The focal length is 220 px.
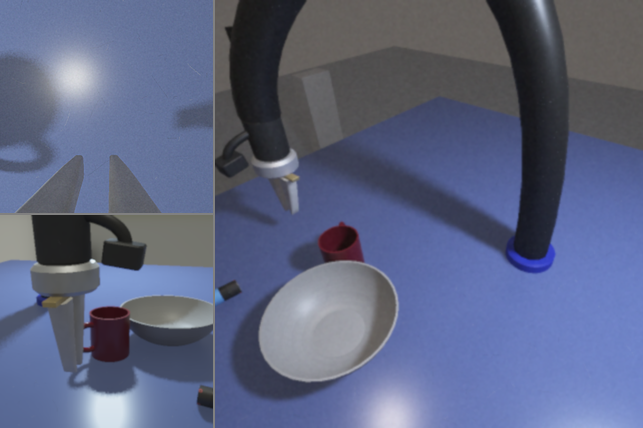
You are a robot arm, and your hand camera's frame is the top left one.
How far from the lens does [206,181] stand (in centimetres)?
20.2

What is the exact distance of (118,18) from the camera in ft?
0.571

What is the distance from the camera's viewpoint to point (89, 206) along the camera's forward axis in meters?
0.205

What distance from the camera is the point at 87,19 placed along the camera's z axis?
0.571 feet

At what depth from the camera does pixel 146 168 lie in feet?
0.652

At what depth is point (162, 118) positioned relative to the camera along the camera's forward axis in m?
0.190

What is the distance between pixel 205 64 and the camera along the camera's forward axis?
18.2cm

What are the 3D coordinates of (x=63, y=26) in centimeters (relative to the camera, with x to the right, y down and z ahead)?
(-3.5, -6.5, 17.5)

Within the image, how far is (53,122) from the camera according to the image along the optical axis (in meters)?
0.190

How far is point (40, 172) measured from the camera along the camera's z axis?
0.199 metres
